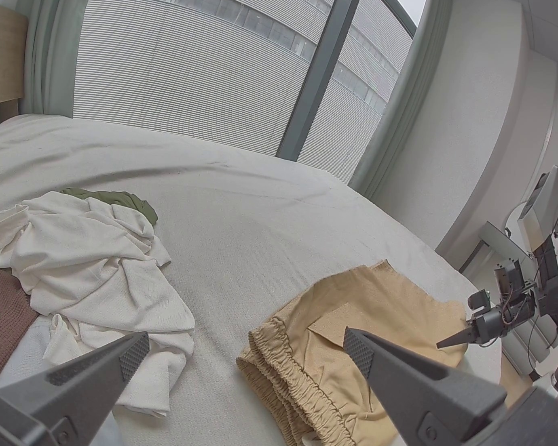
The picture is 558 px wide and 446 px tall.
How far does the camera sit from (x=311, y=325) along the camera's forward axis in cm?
23.3

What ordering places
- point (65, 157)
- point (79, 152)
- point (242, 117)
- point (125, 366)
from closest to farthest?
point (125, 366) → point (65, 157) → point (79, 152) → point (242, 117)

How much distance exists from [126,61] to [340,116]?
141.9 cm

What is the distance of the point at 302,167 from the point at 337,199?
0.479m

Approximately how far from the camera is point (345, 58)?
1219 mm

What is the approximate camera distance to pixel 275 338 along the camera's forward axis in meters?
0.169

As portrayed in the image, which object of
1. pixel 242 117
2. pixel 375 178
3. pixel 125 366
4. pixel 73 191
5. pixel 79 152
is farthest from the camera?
pixel 375 178

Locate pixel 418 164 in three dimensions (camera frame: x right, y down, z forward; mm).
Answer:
(1283, -525, 1731)

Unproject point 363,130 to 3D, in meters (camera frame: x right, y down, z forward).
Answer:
(0.727, -0.774, 1.661)

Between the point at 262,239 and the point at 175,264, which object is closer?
the point at 175,264

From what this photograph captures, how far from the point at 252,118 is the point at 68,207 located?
1235 millimetres

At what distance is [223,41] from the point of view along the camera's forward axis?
89.3cm

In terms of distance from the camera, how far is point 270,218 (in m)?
0.484

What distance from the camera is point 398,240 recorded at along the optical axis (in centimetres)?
80.8

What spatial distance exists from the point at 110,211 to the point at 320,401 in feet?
1.055

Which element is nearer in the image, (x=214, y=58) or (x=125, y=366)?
(x=125, y=366)

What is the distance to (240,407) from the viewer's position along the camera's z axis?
0.481 feet

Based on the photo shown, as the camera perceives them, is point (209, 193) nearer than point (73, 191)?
No

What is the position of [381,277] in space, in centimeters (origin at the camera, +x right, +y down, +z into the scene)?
(23.2, 12.0, 44.7)

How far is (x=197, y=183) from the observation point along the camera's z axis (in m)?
0.484

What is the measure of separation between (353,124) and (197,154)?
4.434ft

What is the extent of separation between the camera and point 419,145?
67.59 inches

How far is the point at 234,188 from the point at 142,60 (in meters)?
0.913
